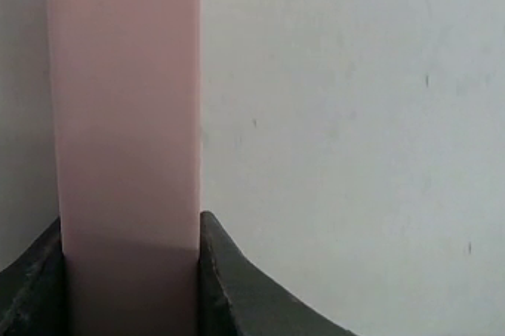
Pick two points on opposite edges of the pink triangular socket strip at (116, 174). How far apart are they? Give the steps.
True size ≈ 2.5 cm
Opposite edges: (58, 174), (199, 174)
Size in the image = 199 − 58 = 141 px
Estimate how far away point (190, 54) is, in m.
0.098
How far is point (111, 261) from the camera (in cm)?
10.8
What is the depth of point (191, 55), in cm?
9.8
